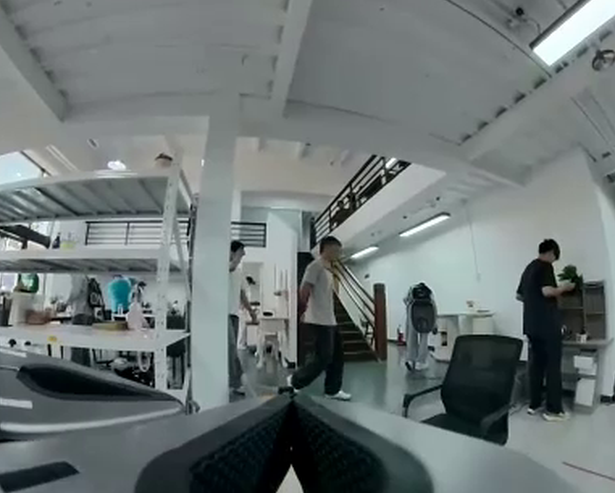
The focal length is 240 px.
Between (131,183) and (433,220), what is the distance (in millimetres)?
3796

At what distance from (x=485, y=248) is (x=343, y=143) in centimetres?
269.5

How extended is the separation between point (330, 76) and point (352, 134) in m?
0.53

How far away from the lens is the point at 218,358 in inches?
53.32

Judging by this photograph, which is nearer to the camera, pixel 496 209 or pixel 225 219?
pixel 225 219

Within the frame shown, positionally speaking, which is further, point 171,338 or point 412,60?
point 412,60

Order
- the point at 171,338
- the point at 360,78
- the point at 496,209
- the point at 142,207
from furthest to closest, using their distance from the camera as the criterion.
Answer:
the point at 496,209 > the point at 360,78 > the point at 142,207 > the point at 171,338

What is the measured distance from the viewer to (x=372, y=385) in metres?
2.46

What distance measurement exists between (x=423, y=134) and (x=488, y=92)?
0.74 metres

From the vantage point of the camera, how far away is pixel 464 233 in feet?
11.87

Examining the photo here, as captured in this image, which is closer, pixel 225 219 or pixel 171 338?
pixel 171 338

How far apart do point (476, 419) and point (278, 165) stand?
776.8 cm

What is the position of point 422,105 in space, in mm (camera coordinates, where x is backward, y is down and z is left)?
(-1959, -1260, -1015)

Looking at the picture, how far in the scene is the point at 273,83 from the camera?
5.345ft

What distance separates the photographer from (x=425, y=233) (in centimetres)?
447.9

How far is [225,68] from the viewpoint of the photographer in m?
1.57

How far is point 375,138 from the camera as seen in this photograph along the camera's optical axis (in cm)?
212.7

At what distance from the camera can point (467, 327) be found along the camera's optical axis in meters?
3.06

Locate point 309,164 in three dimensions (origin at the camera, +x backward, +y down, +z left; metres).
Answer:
(-7.997, -2.734, -0.066)

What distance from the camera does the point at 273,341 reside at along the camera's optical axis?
3885mm

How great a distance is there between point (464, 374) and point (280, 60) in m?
2.31

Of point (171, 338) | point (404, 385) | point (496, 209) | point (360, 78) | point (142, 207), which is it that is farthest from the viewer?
point (496, 209)

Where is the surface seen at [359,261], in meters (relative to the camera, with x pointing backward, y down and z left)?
(-5.847, 0.341, -1.250)
